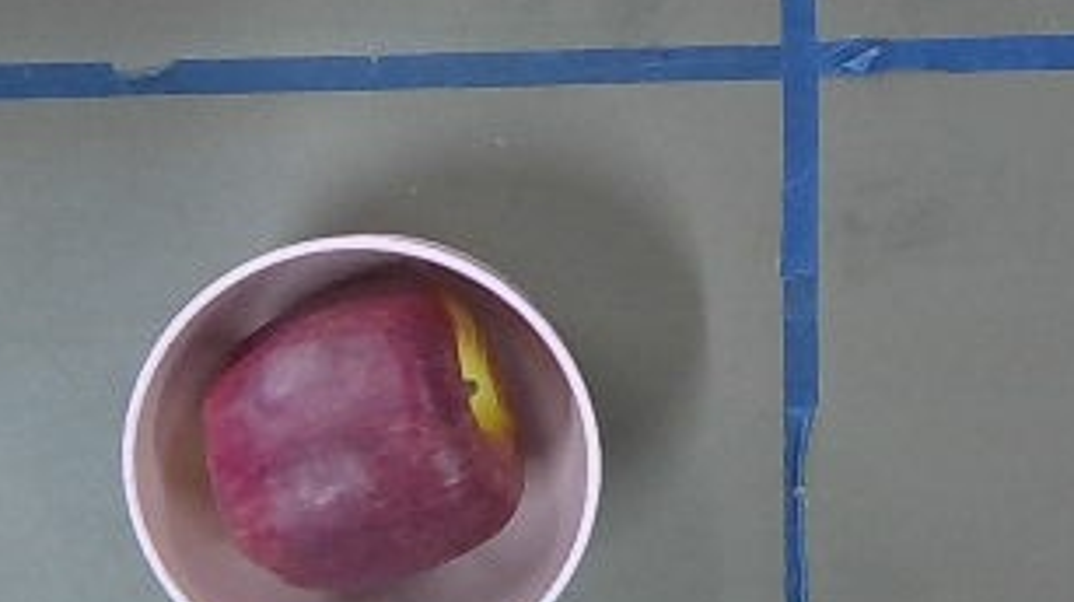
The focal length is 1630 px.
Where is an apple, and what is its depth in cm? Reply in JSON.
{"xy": [362, 456], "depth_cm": 39.8}
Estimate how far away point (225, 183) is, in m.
0.45
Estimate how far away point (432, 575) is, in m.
0.45
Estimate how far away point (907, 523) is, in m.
0.47
